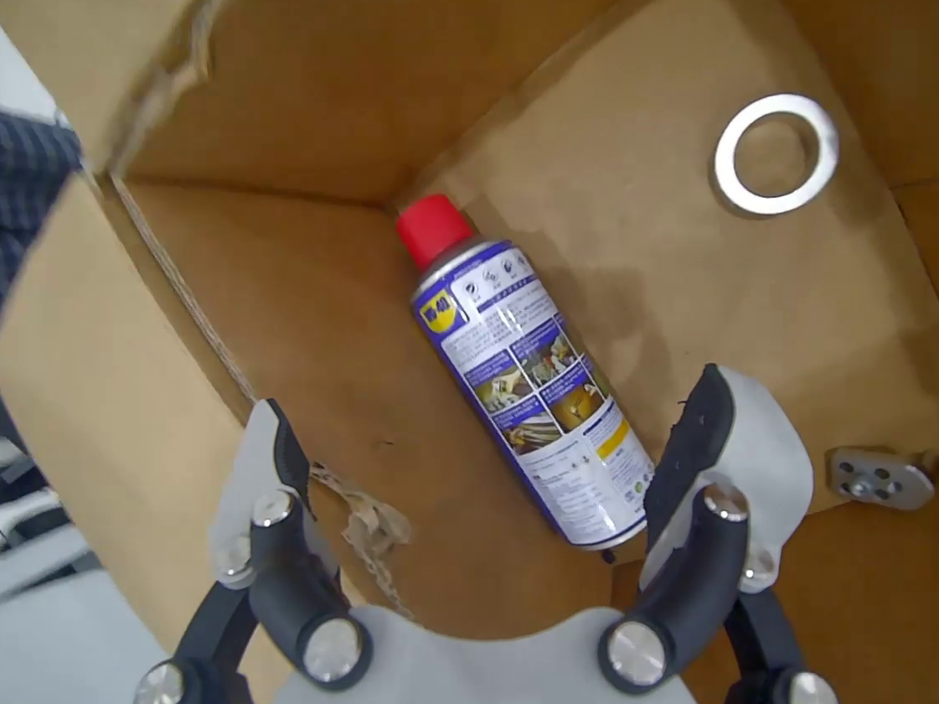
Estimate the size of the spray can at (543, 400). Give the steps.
True size ~ 19.8 cm
Edge pixels: (415, 202), (632, 536)
Size in the image = sqrt((632 - 415)**2 + (536 - 202)**2) = 398 px
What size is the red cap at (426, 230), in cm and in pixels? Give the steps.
True size ~ 3.1 cm
Edge pixels: (406, 245), (456, 209)
Size in the image = sqrt((456 - 406)**2 + (245 - 209)**2) = 62 px
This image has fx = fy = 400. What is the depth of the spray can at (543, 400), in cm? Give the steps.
Depth = focal length * true size / size in the image = 400 * 19.8 / 398 = 19.9 cm
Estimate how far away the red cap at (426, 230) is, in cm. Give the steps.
Depth = focal length * true size / size in the image = 400 * 3.1 / 62 = 20.0 cm
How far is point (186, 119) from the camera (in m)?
0.116
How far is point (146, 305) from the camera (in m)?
0.120
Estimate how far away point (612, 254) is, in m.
0.215
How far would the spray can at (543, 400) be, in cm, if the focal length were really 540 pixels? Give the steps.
Depth = focal length * true size / size in the image = 540 * 19.8 / 398 = 26.9 cm
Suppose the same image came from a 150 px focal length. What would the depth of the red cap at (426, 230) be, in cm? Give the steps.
Depth = focal length * true size / size in the image = 150 * 3.1 / 62 = 7.5 cm
